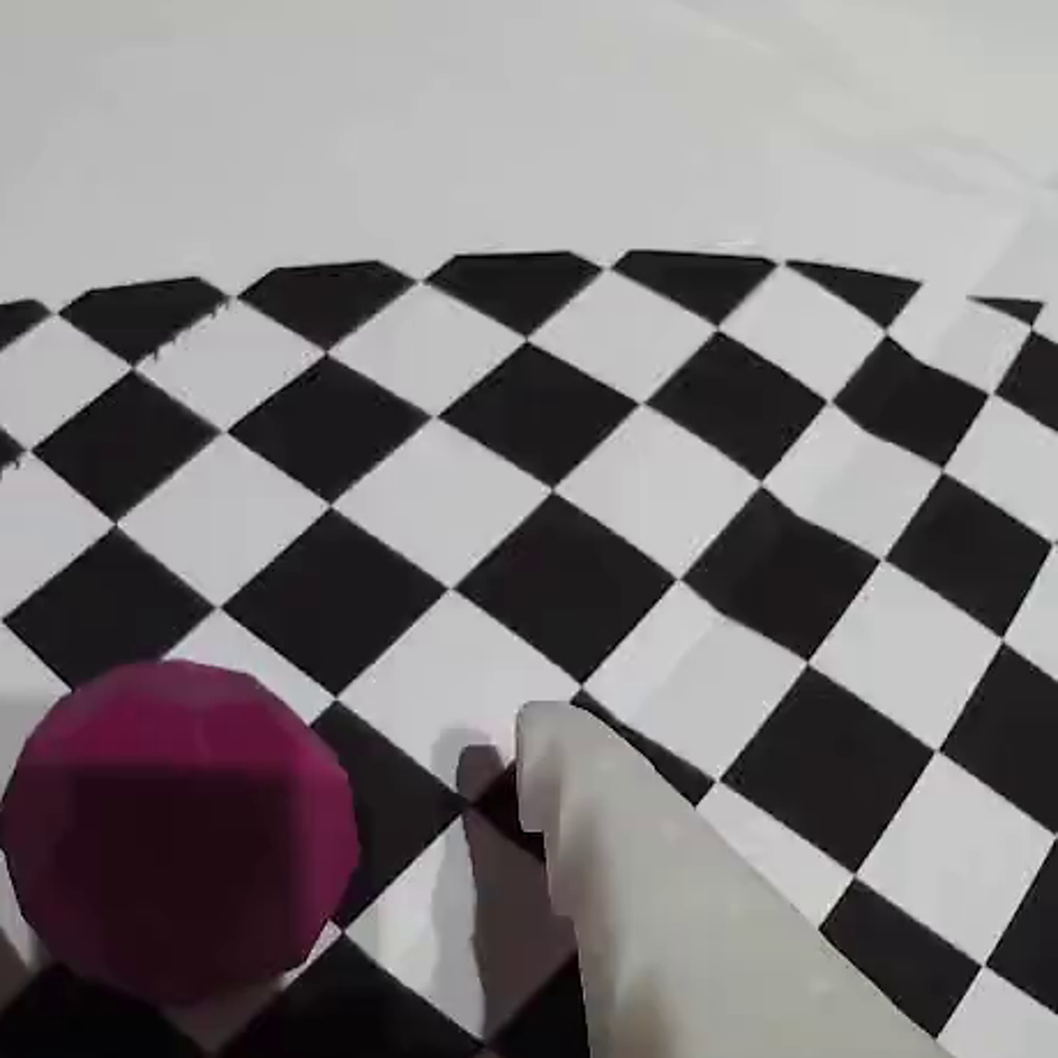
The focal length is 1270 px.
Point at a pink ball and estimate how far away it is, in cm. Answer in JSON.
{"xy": [174, 824], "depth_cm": 10.4}
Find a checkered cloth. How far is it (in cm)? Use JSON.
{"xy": [660, 489], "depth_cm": 16.3}
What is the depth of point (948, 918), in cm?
12.5
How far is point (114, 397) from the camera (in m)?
0.176
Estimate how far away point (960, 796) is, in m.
0.134
